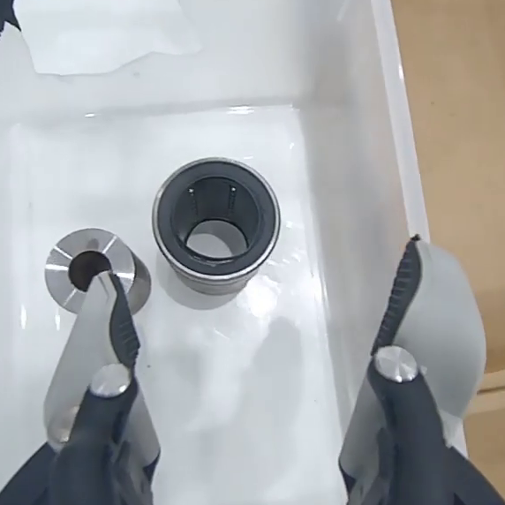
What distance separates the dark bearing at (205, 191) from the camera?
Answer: About 0.182 m
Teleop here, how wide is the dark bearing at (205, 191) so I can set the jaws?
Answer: About 0.052 m
